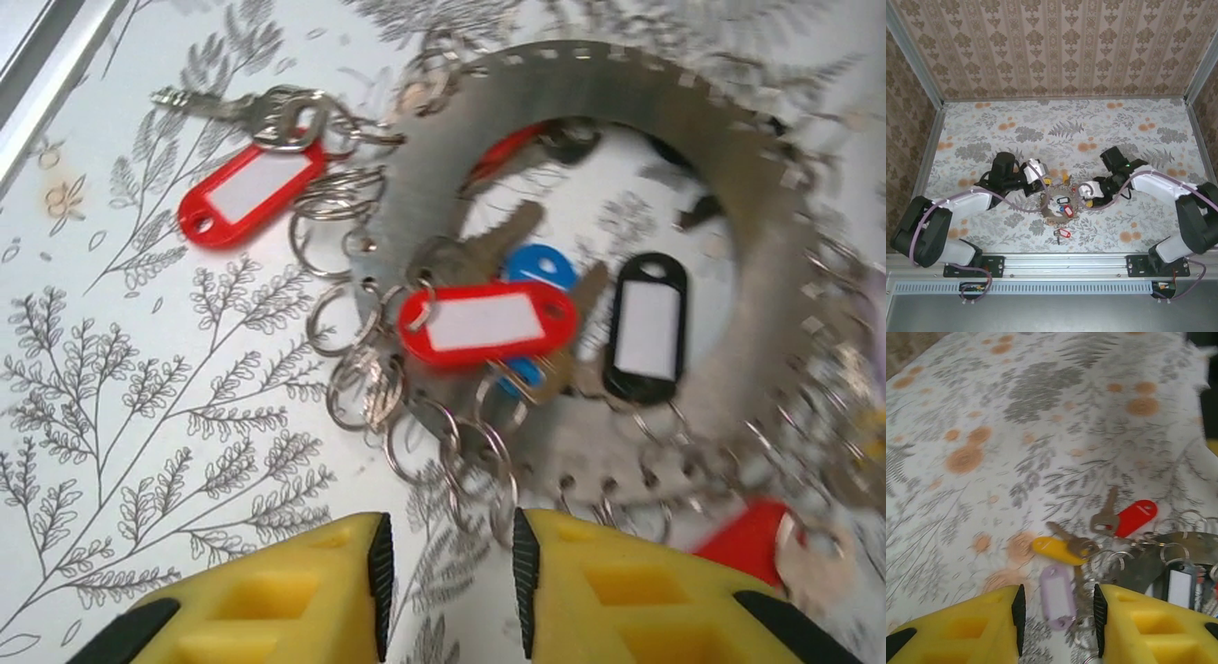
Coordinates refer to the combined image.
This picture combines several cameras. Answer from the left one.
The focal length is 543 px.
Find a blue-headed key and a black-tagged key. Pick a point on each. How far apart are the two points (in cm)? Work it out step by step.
Blue-headed key: pixel (538, 267), depth ≈ 15.9 cm
Black-tagged key: pixel (649, 315), depth ≈ 15.6 cm
Offset across the image ≈ 3.5 cm
Depth offset = 15.9 − 15.6 = 0.3 cm
Distance = √(offset across the image² + depth offset²) = √(3.5² + 0.3²) = 3.5 cm
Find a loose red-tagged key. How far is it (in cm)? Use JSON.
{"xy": [256, 187], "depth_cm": 16.2}
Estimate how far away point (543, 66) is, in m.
0.165
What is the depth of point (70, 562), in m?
0.137
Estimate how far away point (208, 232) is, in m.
0.155
